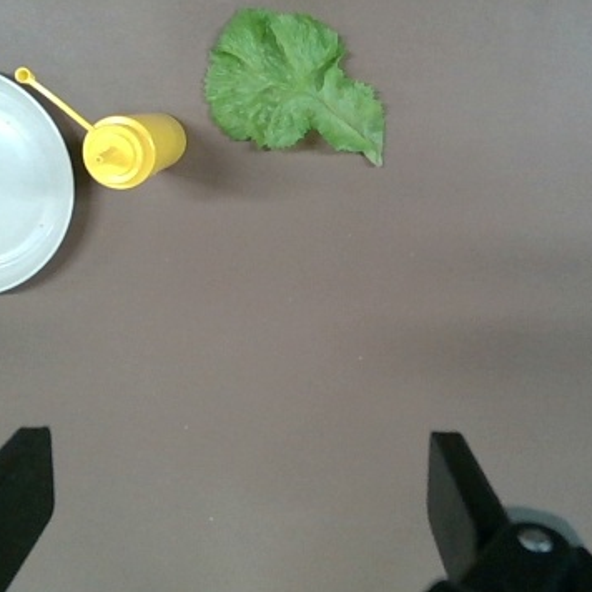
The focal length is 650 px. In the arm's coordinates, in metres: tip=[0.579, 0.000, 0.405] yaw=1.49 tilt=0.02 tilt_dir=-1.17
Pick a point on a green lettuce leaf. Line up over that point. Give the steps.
Green lettuce leaf: at (278, 85)
Where the gripper would land: (278, 223)
Offset right in the image ≈ 0.001 m
Offset up in the image ≈ 0.119 m
Image right, in the arm's axes = (cos(yaw), sin(yaw)) = (cos(1.49), sin(1.49)) = (0.081, 0.997)
Image up, in the arm's axes = (-sin(yaw), cos(yaw)) = (-0.997, 0.081)
Move = offset right * image right + offset up * image up = 0.001 * (0.081, 0.997) + 0.119 * (-0.997, 0.081) = (-0.119, 0.011) m
Goal = tip + move = (0.579, 0.000) + (-0.119, 0.011) = (0.460, 0.011) m
Distance to move = sqrt((-0.119)^2 + 0.011^2) = 0.120 m
Lined up already (within 0.02 m)? 0.120 >= 0.02, so no
